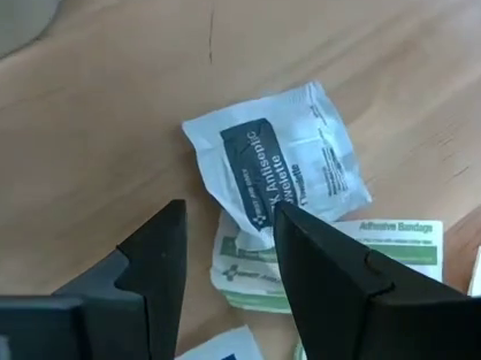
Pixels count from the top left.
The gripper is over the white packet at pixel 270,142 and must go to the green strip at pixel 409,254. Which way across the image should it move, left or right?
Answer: right
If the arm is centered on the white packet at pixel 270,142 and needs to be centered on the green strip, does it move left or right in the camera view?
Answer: right
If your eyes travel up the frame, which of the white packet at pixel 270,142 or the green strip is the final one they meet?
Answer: the white packet
